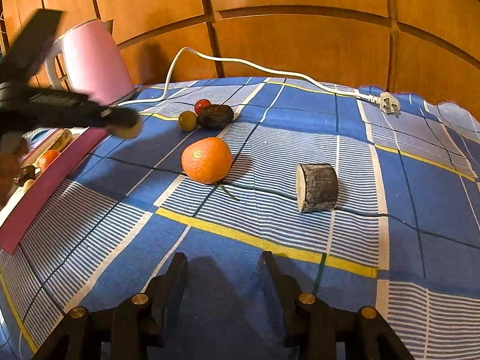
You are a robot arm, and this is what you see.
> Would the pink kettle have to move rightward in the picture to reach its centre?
yes
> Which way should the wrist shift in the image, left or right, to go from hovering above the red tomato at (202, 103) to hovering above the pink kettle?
left
